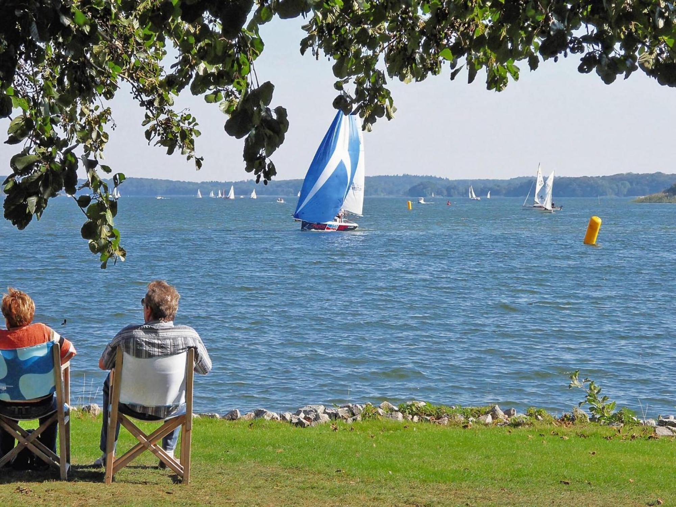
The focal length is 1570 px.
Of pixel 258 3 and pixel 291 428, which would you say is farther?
pixel 291 428

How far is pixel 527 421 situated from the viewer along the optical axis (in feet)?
58.3

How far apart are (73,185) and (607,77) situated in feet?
7.17

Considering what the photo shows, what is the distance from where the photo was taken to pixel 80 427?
15297 mm

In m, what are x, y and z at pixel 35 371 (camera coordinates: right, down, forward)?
(-1.83, 0.72, 9.56)

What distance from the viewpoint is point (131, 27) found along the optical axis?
973cm

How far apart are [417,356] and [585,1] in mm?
30074

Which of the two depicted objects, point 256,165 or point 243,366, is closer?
point 256,165

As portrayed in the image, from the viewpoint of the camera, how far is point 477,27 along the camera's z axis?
786 cm

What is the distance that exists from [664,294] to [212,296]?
17.2 meters

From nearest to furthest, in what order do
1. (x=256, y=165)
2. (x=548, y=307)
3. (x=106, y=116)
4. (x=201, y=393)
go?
(x=256, y=165) → (x=106, y=116) → (x=201, y=393) → (x=548, y=307)

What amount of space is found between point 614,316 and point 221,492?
3976 cm

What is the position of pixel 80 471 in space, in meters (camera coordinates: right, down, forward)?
(-1.67, 1.41, 10.21)

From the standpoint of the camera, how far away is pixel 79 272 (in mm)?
70437

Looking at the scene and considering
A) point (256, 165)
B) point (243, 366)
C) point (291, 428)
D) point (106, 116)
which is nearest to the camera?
point (256, 165)

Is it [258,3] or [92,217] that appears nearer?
[258,3]

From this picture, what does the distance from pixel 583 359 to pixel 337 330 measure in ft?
30.2

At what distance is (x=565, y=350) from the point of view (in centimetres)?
3744

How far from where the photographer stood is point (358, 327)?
43437 mm

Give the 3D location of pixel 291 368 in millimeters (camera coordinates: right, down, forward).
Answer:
(-955, 2364, 32344)

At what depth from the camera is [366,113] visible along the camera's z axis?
8937mm

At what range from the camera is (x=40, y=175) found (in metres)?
6.14

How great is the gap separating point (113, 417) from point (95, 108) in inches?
105
